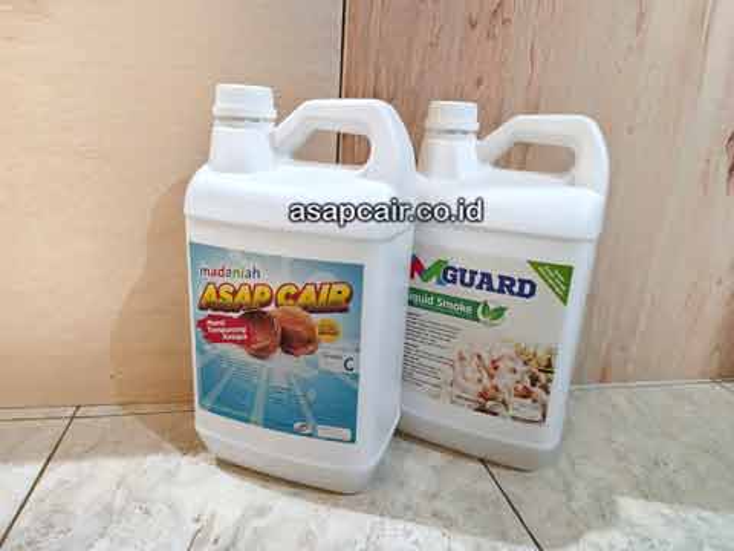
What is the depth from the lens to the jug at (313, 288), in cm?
43.9
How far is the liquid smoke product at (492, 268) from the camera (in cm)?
48.4
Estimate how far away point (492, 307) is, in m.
0.424
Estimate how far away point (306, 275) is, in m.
0.380
